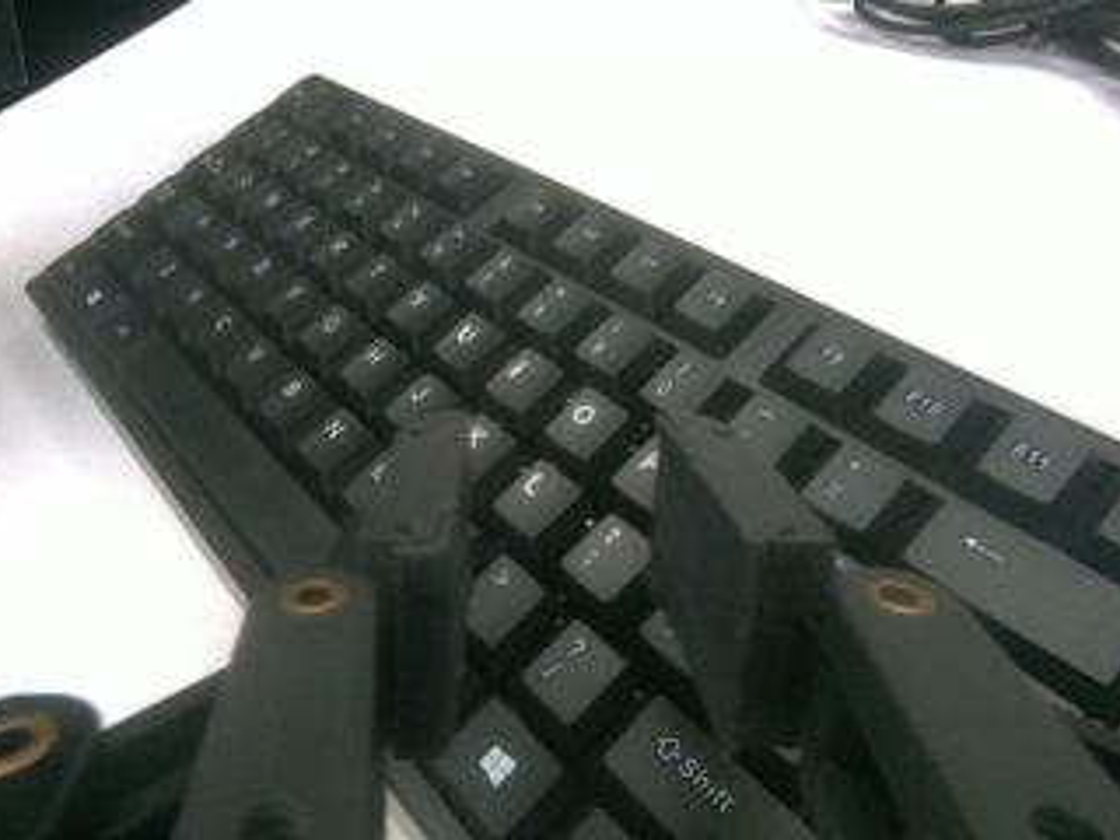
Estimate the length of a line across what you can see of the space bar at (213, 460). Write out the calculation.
Real size ≈ 2.2 cm
Opposite edges: (179, 492), (246, 431)
Size in pixels = √((246 - 179)² + (492 - 431)²) = 91 px
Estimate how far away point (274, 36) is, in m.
0.353
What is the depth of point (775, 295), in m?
0.165
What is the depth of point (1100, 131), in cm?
19.8
